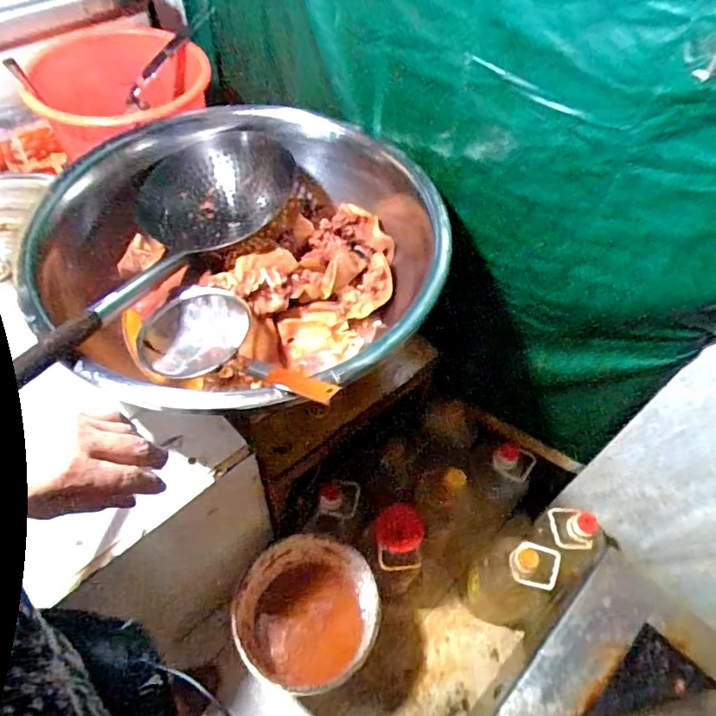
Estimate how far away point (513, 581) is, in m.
1.148
